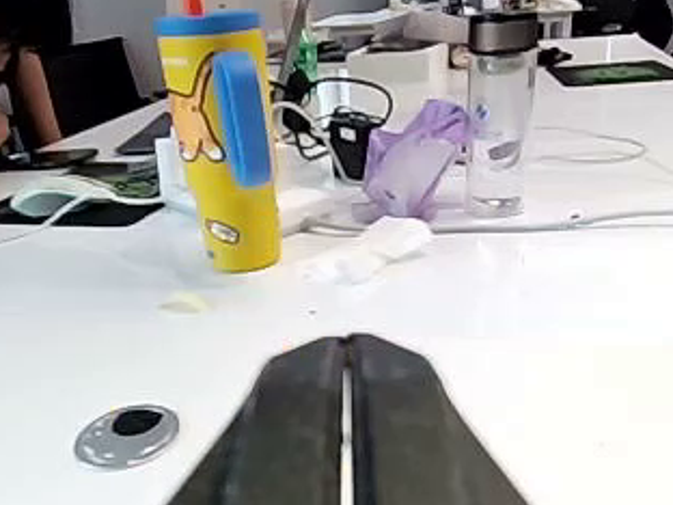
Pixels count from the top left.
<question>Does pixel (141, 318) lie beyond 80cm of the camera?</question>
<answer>Nope</answer>
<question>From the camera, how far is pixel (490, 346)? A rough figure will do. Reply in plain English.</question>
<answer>Around 38cm.</answer>
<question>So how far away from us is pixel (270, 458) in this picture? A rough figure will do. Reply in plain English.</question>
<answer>It's 6cm away.</answer>
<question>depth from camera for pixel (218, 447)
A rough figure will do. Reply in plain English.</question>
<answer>7cm from the camera.</answer>
